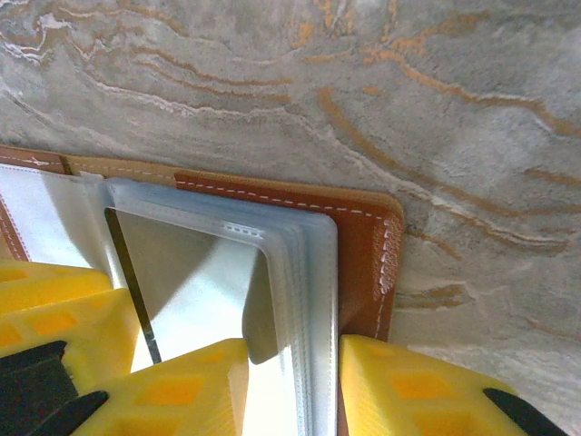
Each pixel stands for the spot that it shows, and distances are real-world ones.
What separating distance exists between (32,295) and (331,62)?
0.114 m

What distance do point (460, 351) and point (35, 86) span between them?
139 mm

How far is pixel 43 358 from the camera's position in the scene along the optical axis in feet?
0.262

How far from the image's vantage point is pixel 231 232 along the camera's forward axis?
8.0cm

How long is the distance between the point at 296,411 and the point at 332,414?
10 millimetres

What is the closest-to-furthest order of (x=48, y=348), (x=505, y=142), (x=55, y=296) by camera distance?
1. (x=505, y=142)
2. (x=48, y=348)
3. (x=55, y=296)

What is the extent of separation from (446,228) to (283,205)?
35 mm

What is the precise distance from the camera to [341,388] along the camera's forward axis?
0.099 m

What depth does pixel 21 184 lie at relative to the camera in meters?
0.126

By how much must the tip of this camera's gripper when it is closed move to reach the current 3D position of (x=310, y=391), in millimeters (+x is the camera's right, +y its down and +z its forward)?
(4, 11, 2)

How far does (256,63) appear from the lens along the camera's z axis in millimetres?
72

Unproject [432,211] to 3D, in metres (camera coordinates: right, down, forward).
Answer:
(0.028, -0.001, 0.070)

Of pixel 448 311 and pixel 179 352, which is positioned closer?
pixel 448 311

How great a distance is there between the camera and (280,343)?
0.087m

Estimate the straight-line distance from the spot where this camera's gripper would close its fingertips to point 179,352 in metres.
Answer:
0.045

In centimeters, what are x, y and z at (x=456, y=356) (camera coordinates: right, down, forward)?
(3.9, 3.3, 8.3)

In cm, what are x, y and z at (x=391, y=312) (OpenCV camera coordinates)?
(2.4, 2.2, 8.4)

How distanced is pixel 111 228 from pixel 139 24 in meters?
0.056

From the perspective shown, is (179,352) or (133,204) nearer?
(133,204)

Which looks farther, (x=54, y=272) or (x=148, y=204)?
(x=54, y=272)

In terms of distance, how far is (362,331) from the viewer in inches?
3.41

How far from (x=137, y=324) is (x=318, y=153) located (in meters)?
0.086

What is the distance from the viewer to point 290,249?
7.6 centimetres

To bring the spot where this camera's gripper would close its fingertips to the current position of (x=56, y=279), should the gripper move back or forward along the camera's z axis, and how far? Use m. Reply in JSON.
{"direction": "forward", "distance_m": 0.021}

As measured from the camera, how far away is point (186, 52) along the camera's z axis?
0.079 meters

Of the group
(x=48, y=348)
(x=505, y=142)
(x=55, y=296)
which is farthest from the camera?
(x=55, y=296)

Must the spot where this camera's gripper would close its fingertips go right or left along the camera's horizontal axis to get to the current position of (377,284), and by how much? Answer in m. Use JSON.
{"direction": "right", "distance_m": 0.018}
